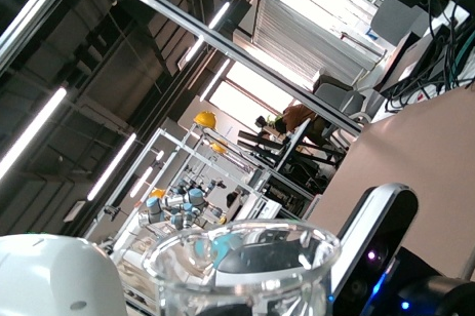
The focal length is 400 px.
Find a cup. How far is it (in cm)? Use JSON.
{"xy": [243, 302], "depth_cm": 9.4}
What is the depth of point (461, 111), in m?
0.745
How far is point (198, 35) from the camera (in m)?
1.348
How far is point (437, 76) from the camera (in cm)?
95.2
